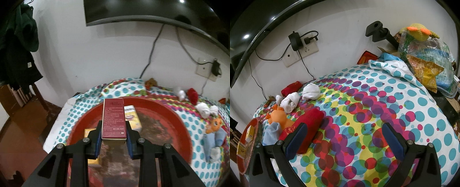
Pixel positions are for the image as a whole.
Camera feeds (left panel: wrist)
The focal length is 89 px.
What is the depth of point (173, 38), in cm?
24.4
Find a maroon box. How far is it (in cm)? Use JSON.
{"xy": [113, 119], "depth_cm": 10.0}
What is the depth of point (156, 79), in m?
0.40
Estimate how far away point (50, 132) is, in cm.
39.6
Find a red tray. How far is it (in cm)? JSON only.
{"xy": [179, 119], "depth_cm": 20.4}
